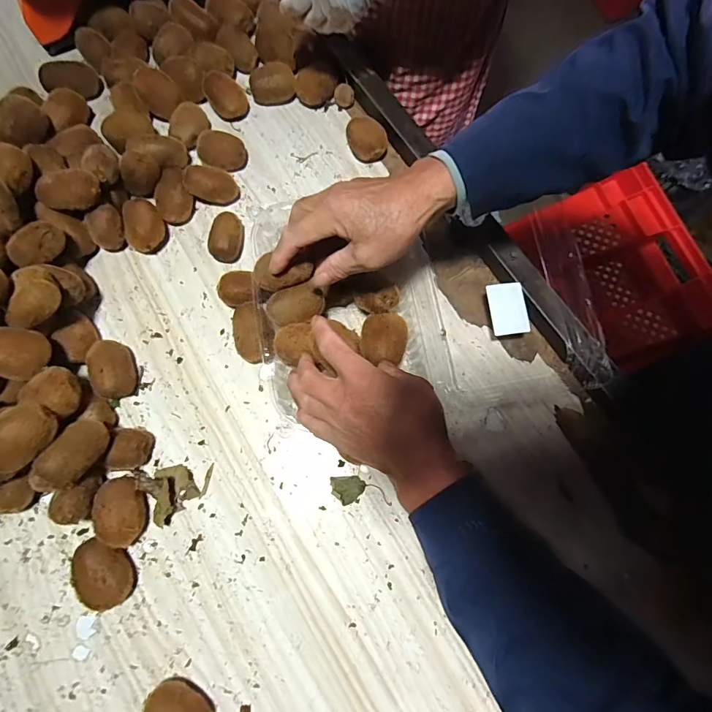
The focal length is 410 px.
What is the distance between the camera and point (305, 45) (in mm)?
551

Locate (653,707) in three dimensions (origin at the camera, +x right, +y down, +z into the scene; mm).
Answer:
(163, 192, 224)

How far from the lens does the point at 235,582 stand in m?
0.419

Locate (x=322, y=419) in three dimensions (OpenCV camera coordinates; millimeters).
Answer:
(-30, 56, 360)

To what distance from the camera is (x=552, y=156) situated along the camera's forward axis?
325mm

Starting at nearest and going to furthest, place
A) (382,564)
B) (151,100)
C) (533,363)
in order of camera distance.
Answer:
(382,564), (533,363), (151,100)

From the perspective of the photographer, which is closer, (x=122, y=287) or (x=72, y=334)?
(x=72, y=334)

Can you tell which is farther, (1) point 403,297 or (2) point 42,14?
(2) point 42,14

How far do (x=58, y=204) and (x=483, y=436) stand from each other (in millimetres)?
545

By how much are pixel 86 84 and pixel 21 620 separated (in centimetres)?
66.5

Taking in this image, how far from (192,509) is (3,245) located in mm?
345

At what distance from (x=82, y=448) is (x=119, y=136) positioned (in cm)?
39.5

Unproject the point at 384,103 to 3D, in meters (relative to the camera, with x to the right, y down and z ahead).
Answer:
(0.038, -0.330, 0.533)

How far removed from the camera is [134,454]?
423mm

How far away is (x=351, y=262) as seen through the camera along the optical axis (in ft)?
1.192

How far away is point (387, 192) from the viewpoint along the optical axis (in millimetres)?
342

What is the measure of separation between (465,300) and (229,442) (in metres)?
0.324

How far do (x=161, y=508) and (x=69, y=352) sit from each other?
0.661ft

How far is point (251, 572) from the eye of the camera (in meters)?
0.420

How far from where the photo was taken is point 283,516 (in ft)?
1.429

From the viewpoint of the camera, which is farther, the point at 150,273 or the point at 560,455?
the point at 150,273

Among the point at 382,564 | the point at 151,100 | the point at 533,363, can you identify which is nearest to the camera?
the point at 382,564

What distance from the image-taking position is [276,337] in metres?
0.413
